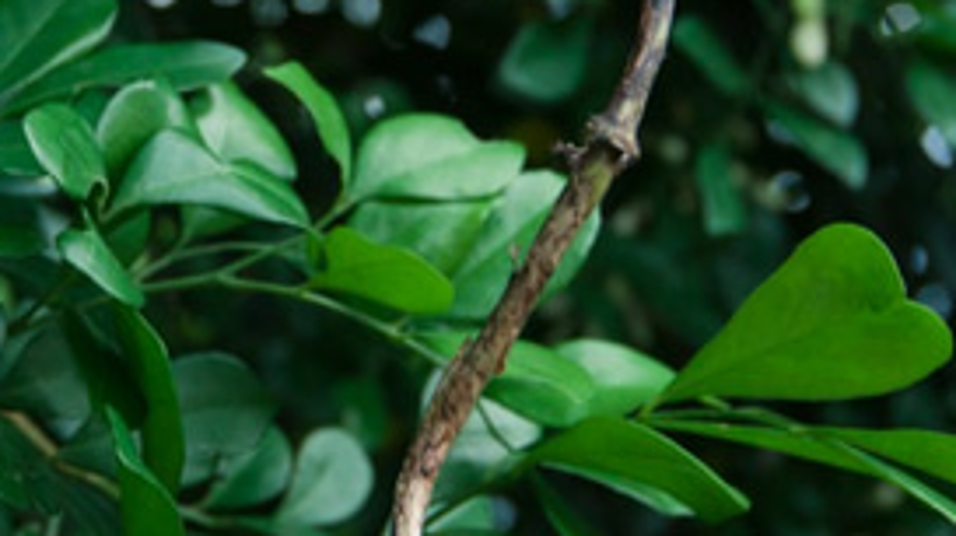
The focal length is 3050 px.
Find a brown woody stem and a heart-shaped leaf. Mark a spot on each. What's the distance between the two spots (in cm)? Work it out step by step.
Brown woody stem: at (579, 162), depth ≈ 47.3 cm
Heart-shaped leaf: at (821, 331), depth ≈ 48.2 cm
Gap in the image plane ≈ 4.7 cm
Depth gap = 48.2 − 47.3 = 0.9 cm
Straight-line distance = √(gap in the image plane² + depth gap²) = √(4.7² + 0.9²) = 4.8 cm
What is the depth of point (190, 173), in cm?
50.0
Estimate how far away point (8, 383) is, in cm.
52.9
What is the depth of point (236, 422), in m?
0.544
